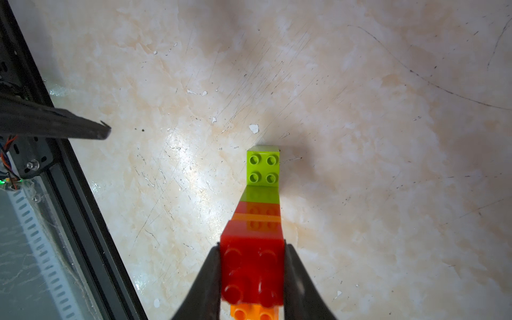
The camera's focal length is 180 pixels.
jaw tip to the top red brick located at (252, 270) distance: 0.009 m
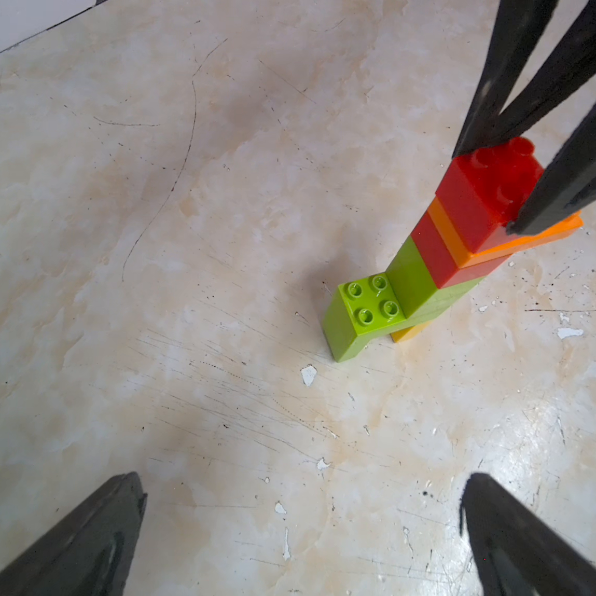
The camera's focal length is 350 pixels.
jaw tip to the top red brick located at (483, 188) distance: 0.119 m
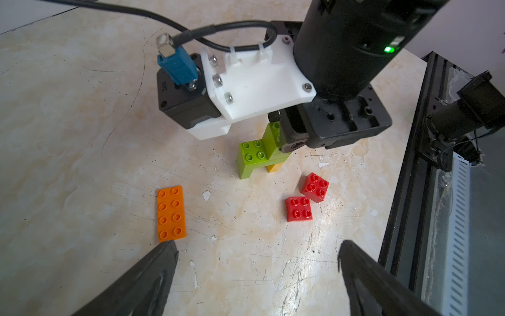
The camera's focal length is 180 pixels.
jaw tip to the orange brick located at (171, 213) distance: 0.176 m
